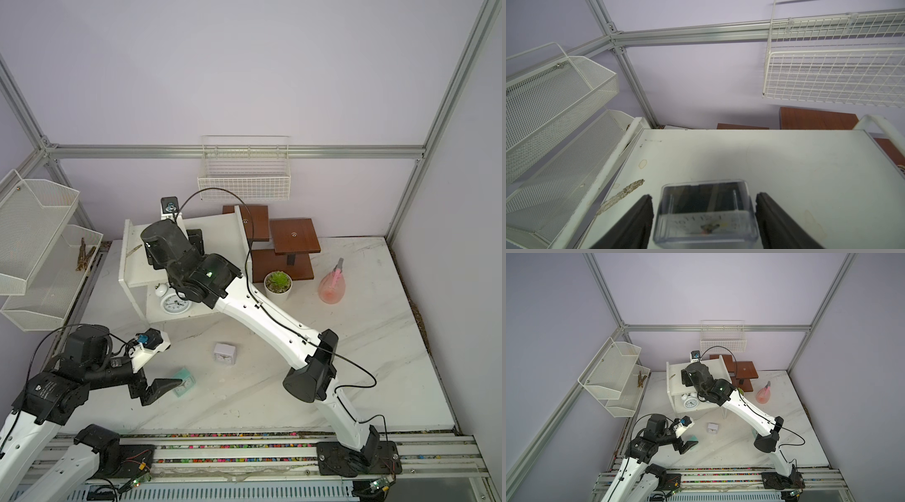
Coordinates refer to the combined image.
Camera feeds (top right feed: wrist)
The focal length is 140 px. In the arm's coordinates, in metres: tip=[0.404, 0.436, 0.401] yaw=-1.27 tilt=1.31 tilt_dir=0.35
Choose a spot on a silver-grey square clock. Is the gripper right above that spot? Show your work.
Silver-grey square clock: pixel (705, 206)
Where the gripper would land: (704, 201)
Gap right in the image ~ 0.002 m
Gap up in the image ~ -0.007 m
Image right, in the arm's axes = (cos(yaw), sin(yaw)) = (cos(-1.27), sin(-1.27)) = (0.296, -0.955)
Image up, in the arm's axes = (-sin(yaw), cos(yaw)) = (0.955, 0.296)
Move = gap right * image right + gap up * image up = 0.002 * (0.296, -0.955) + (-0.007) * (0.955, 0.296) = (-0.006, -0.004) m
Target = tip + move = (0.404, 0.436) + (-0.006, -0.004) = (0.398, 0.432) m
Length of the move = sqrt((-0.006)**2 + (-0.004)**2) = 0.007 m
Lined up (within 0.02 m)? 0.007 < 0.02, so yes
